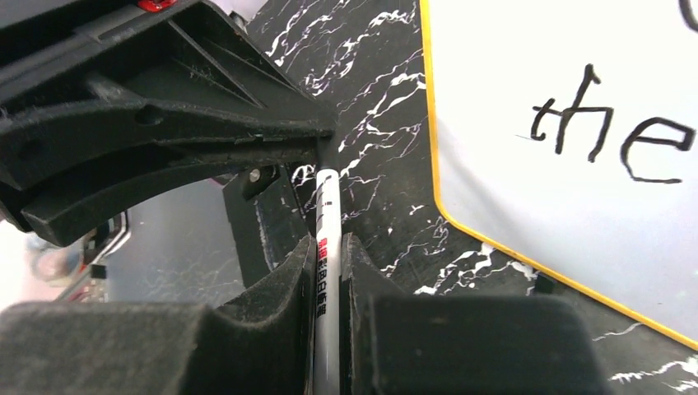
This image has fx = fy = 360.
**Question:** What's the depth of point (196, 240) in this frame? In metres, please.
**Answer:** 0.566 m.

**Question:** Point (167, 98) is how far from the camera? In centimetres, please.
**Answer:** 13.2 cm.

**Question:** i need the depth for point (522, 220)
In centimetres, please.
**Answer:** 24.7 cm.

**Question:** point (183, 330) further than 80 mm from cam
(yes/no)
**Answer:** No.

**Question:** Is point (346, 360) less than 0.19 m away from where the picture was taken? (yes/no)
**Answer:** Yes.

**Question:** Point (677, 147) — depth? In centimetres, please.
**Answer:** 15.4 cm.

